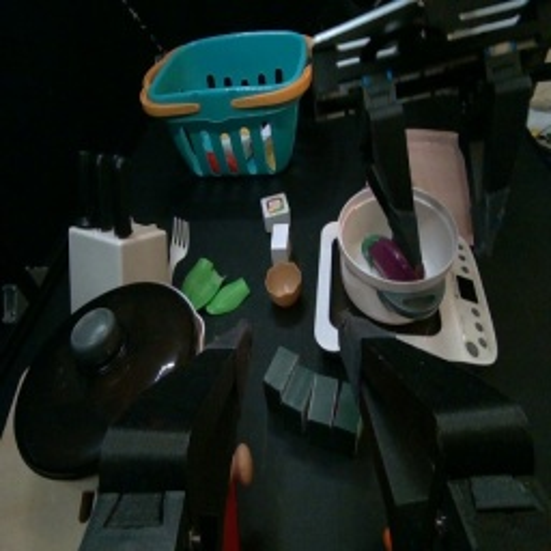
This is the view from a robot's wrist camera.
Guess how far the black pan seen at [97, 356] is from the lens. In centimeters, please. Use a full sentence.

The black pan seen at [97, 356] has a depth from the camera of 19 cm.

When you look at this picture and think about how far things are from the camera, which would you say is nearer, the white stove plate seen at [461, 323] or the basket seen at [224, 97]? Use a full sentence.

In the comparison between the white stove plate seen at [461, 323] and the basket seen at [224, 97], the closer to the camera is the white stove plate.

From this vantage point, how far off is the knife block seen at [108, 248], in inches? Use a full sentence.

The range from the camera to the knife block seen at [108, 248] is 12 in.

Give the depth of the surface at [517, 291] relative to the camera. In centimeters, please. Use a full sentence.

In camera coordinates, the surface at [517, 291] has a depth of 39 cm.

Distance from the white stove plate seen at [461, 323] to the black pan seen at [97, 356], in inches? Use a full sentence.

A straight line from the black pan seen at [97, 356] to the white stove plate seen at [461, 323] would be 12 in long.

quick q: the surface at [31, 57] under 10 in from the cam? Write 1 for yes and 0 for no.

0

